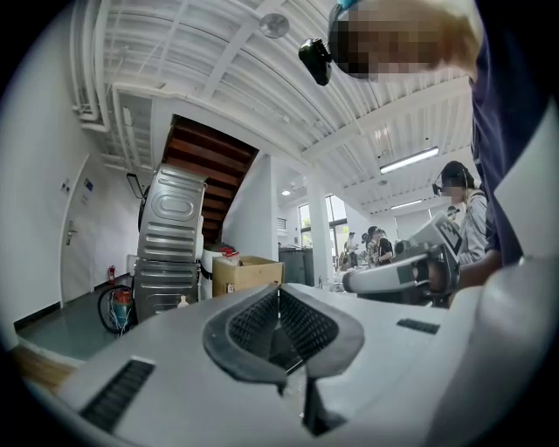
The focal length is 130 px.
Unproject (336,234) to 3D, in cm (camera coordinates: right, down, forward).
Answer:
(218.6, 50.8, 473.1)

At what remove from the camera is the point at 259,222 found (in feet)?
5.819

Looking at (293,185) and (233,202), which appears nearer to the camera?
(233,202)

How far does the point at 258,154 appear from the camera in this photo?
6.294 feet

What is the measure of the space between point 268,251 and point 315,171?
1.681m

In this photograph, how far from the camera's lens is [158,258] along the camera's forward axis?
781 mm

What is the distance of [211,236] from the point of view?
291.8 centimetres

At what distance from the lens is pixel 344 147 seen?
2.005m

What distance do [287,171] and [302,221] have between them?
79.52 inches

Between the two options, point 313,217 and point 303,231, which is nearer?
point 313,217

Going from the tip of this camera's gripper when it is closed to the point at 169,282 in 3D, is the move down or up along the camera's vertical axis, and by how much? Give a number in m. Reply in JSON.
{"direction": "down", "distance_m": 0.429}

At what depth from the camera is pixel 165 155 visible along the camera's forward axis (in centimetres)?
133.2

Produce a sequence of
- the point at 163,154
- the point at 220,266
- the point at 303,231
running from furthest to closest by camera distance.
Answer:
the point at 303,231 → the point at 163,154 → the point at 220,266

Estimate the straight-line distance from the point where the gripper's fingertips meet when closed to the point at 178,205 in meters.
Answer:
1.233

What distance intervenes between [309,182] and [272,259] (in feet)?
5.173

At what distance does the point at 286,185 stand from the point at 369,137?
2.084 meters

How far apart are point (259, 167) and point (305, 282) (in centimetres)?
201.3

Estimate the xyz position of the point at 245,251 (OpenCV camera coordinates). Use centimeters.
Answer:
(-50.9, 47.4, 195.0)

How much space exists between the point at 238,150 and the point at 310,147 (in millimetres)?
1182

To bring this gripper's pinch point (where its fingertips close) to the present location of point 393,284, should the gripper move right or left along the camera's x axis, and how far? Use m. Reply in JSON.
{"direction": "right", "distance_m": 0.107}

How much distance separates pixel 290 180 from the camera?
303.4 centimetres

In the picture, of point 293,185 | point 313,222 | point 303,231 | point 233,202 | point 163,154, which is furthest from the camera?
point 303,231

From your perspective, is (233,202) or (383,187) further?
(383,187)

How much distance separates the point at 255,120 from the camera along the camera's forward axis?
1.441m

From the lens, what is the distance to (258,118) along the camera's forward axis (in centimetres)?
146.6

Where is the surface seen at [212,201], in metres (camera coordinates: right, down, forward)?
(-1.244, -0.373, 2.296)

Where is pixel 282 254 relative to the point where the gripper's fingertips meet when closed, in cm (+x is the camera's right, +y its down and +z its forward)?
(3.9, 40.2, 164.1)
